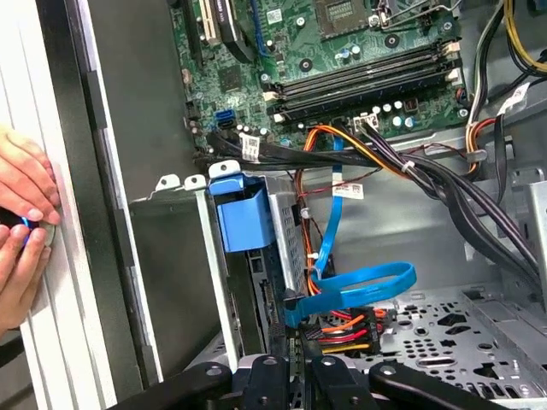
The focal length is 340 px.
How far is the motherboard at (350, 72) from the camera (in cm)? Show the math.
Physical span ~ 24.6 cm
Opposite edges: (182, 74), (461, 72)
Span in the image = sqrt((461 - 182)**2 + (74 - 72)**2) = 279 px
Depth = focal length * physical span / span in the image = 340 * 24.6 / 279 = 30.0 cm
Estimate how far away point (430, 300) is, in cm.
30.6
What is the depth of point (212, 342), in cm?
26.0
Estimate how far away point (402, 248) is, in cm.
31.1
